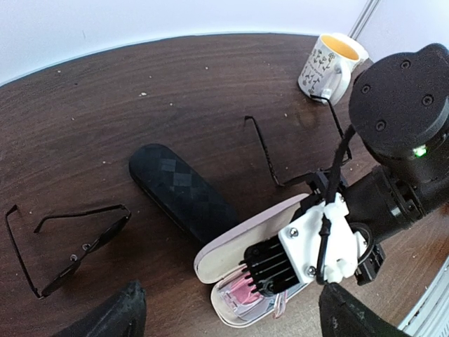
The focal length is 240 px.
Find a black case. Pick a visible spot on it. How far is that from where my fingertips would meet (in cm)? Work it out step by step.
Where the fingertips would meet: pixel (232, 298), depth ≈ 9.3 cm
Black case: pixel (191, 201), depth ≈ 25.8 cm
Forward = object depth − fingertip depth = 25.8 − 9.3 = 16.5 cm
Right of the fingertips ≈ -4.5 cm
Down from the fingertips ≈ -2.4 cm
Straight-line distance = √(forward² + right² + down²) = √(16.5² + (-4.5)² + (-2.4)²) = 17.3 cm
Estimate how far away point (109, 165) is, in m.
0.297
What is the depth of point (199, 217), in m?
0.253
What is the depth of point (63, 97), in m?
0.336
